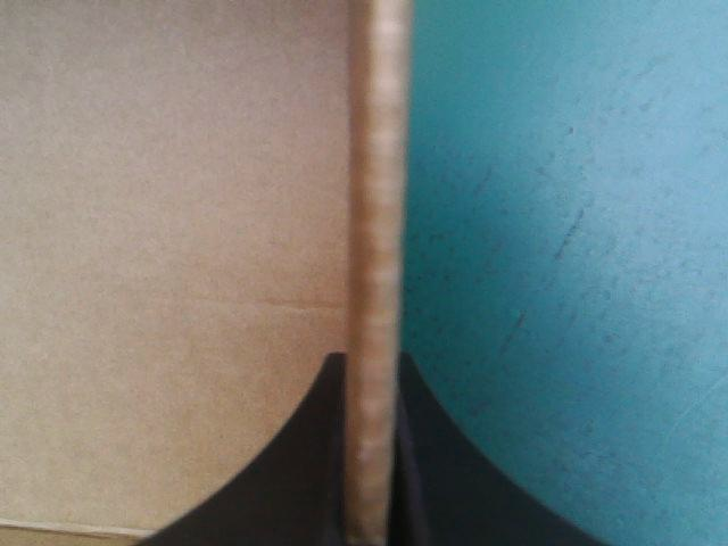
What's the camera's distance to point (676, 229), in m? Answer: roughly 0.242 m
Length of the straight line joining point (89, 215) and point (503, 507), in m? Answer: roughly 0.162 m
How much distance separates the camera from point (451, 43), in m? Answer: roughly 0.287 m
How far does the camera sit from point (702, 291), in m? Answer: roughly 0.236 m
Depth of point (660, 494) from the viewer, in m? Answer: roughly 0.234 m
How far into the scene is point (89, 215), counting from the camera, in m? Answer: roughly 0.184 m
